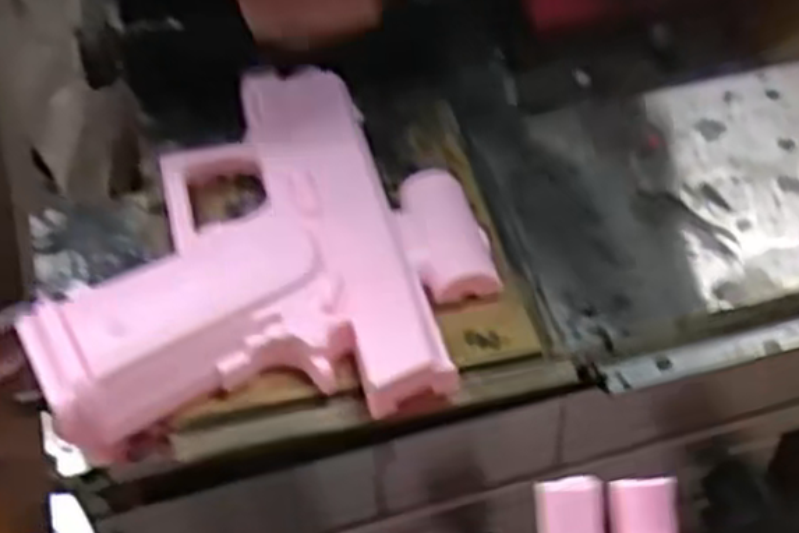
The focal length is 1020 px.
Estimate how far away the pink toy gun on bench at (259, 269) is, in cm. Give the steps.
Opposite edges: (359, 112), (64, 442)
True size: about 13.1 cm
Size in the image = sqrt((359 - 64)^2 + (442 - 112)^2) = 443 px
Distance from the camera = focal length * true size / size in the image = 1020 * 13.1 / 443 = 30.2 cm
